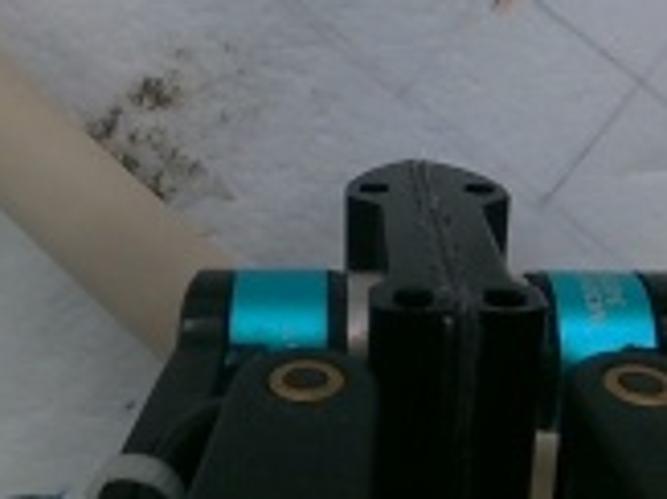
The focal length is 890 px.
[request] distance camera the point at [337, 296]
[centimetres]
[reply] 7.8
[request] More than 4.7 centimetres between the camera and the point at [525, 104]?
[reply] Yes.
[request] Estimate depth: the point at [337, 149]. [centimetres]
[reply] 11.7
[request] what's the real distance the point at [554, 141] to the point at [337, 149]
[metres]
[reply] 0.028
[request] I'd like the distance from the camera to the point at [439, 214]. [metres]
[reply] 0.086
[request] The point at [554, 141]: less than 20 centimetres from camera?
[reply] Yes.
